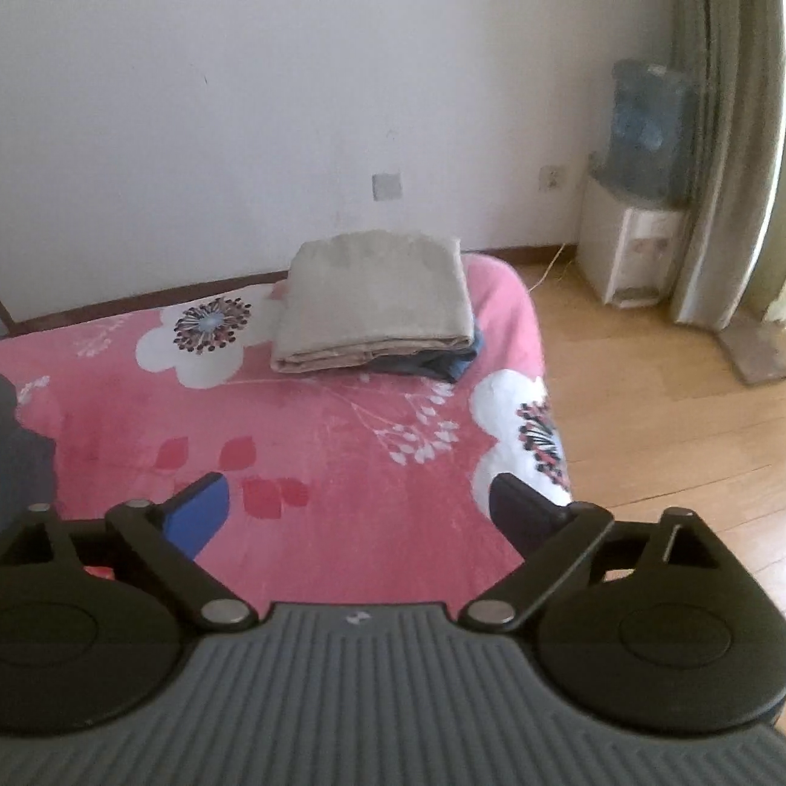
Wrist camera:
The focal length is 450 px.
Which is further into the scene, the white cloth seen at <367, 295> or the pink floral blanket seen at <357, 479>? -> white cloth
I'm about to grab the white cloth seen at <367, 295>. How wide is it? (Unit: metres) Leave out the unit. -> 0.22
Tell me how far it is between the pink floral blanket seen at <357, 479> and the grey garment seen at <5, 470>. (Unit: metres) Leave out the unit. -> 0.40
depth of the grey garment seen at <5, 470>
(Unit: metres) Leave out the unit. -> 0.38
